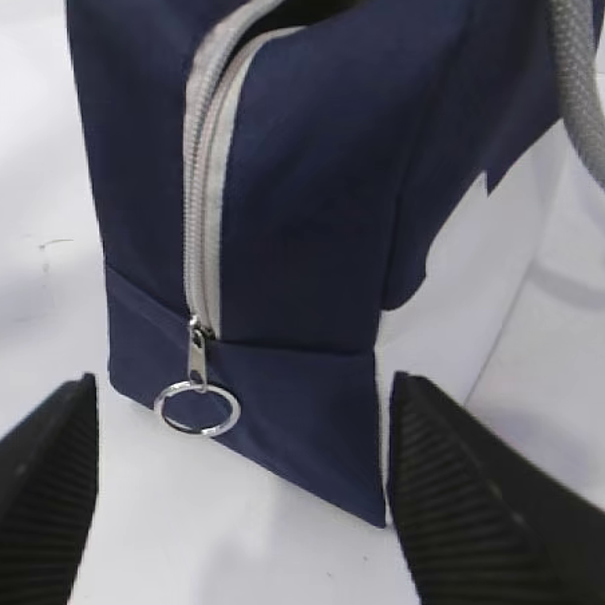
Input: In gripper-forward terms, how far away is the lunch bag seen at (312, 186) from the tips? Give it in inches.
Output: 2.4 inches.
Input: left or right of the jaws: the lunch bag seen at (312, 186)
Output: Right.
